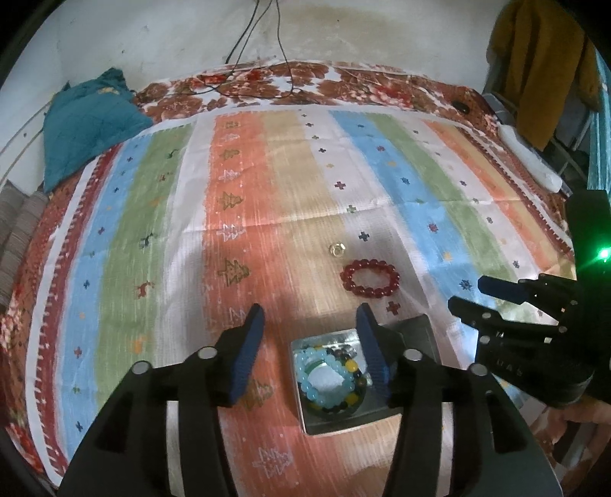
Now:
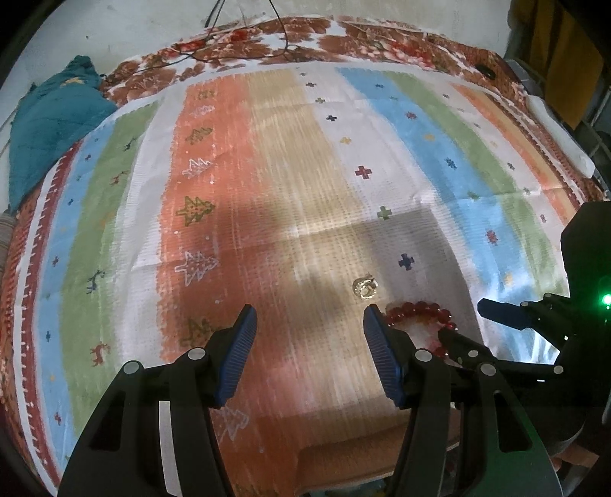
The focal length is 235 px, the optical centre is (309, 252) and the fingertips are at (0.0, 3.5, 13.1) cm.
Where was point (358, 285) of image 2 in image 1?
[332, 248]
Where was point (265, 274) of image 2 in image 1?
[275, 238]
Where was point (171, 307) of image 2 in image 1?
[213, 253]
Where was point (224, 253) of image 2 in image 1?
[249, 226]
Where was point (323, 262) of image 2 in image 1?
[311, 233]
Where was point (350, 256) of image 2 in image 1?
[327, 231]
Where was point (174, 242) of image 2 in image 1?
[216, 217]
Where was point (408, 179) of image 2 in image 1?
[369, 189]
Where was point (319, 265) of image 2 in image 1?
[308, 235]
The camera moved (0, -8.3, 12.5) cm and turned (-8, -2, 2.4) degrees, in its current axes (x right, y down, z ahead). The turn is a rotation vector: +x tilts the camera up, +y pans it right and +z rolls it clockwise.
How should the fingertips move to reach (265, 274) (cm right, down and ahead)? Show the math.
Same point in image 1: (275, 238)
Lens distortion: small
Corrected for the turn = (275, 238) rotated by (8, 2, -2.4) degrees = (282, 206)
Shift in y = 206 - 274 = -68 px
Pixels from centre = 206 - 252 = -46 px
Depth = (focal length * move down - pixels from centre * move ahead) / shift = (235 * (-8.3) - (-46) * 12.5) / (-68) = (-1950.5 - (-575)) / (-68) = -1375.5 / (-68) = 20.2 cm
Right of the camera = (x - centre x) * depth / focal length = (265 - 309) * 20.2 / 235 = -3.8 cm
Down from the camera = (y - centre y) * depth / focal length = (274 - 252) * 20.2 / 235 = 1.9 cm
From the fingertips = (right, down, depth) - fingertips = (-3.8, 1.9, 20.2) - (0.0, 3.5, 13.1) = (-3.8, -1.6, 7.1) cm
Between the fingers? no
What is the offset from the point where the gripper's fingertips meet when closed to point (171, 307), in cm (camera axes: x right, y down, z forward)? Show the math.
Same point in image 1: (213, 253)
Lens distortion: too large to triangulate
Depth by eye ≈ 17.7 cm
Right of the camera ≈ -12.1 cm
Down from the camera ≈ 4.8 cm
From the fingertips = (right, down, depth) - fingertips = (-12.1, 4.8, 17.7) - (0.0, 3.5, 13.1) = (-12.1, 1.3, 4.6) cm
Between the fingers? no
